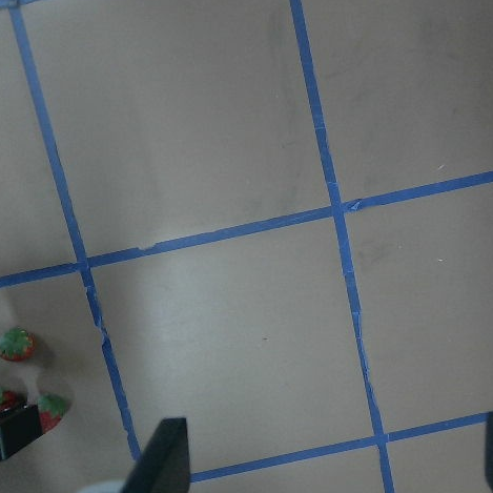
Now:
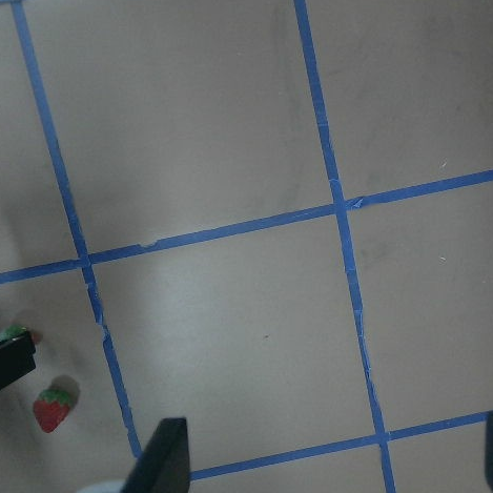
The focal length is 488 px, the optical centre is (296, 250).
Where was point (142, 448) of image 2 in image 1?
[141, 449]
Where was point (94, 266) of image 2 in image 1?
[92, 269]
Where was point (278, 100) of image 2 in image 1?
[275, 103]
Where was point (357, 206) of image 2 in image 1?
[355, 208]
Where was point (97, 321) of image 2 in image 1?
[96, 323]
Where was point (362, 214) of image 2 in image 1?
[359, 217]
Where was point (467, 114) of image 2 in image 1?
[463, 116]
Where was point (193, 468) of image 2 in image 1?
[194, 470]
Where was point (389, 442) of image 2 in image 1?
[388, 443]
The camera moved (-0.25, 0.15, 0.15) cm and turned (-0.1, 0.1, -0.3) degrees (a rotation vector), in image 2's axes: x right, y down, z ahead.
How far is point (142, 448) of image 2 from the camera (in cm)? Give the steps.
Same point in image 1: (141, 449)
Lens distortion: small
Without the rotation = (141, 449) rotated by (0.1, -0.1, 0.3) degrees = (139, 447)
Disparity in x = 139 - 142 = -3 px, too small to triangulate
Depth ~ 47.3 cm
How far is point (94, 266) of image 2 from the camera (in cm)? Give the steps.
Same point in image 1: (92, 269)
Lens distortion: small
Without the rotation = (92, 269) rotated by (0.1, -0.1, 0.3) degrees = (91, 267)
Disparity in x = 91 - 94 = -3 px, too small to triangulate
Depth ~ 44.5 cm
